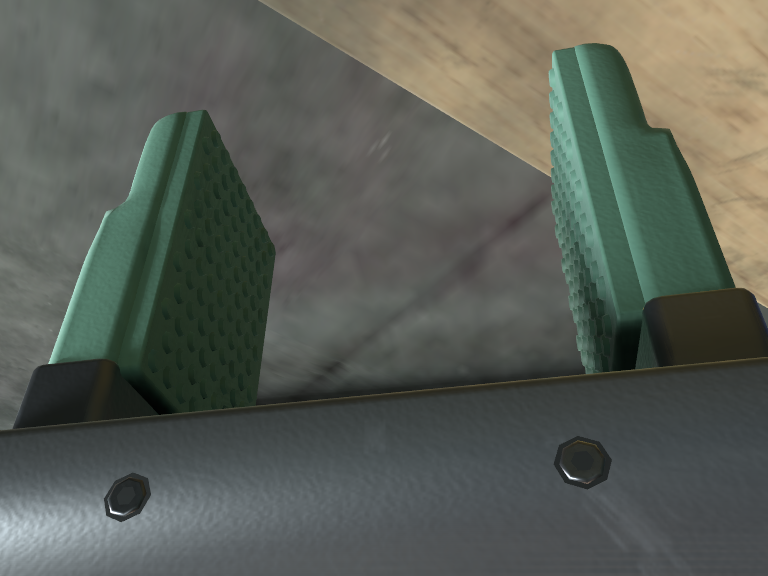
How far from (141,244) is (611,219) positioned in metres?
0.064

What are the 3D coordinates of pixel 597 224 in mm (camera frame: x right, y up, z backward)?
(26, 8, -87)

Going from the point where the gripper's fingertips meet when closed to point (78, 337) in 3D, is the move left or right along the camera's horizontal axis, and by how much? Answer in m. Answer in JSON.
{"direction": "left", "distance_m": 0.042}

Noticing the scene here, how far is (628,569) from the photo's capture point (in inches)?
2.19

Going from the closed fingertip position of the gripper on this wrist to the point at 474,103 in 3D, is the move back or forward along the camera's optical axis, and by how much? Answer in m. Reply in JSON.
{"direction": "forward", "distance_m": 0.118}

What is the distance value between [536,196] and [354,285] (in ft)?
0.689

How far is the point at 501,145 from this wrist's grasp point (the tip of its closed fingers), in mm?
143

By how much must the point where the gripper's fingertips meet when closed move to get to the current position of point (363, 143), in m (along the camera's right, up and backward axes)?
(-0.019, 0.096, -0.449)

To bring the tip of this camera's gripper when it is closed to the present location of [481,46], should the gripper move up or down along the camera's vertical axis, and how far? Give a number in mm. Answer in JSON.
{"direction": "up", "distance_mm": 56}

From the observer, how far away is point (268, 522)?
0.210 ft

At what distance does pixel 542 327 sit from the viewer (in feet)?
2.588

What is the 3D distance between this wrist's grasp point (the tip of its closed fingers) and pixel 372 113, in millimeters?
441

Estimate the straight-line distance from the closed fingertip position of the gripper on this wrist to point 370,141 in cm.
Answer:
45.8

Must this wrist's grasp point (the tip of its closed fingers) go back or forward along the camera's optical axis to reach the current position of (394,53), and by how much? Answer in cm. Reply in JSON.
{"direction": "forward", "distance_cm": 10.2}

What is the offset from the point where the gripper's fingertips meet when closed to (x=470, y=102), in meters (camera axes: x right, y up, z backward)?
(0.029, 0.042, -0.117)

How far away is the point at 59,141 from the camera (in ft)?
1.895

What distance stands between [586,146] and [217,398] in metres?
0.065

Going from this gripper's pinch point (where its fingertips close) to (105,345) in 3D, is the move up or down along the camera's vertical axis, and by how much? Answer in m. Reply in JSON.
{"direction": "down", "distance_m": 0.030}

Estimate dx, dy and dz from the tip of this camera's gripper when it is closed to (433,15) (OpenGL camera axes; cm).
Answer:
(1.4, 6.3, -9.1)

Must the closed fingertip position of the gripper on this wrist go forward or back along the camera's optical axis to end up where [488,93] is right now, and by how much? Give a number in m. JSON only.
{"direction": "forward", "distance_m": 0.114}
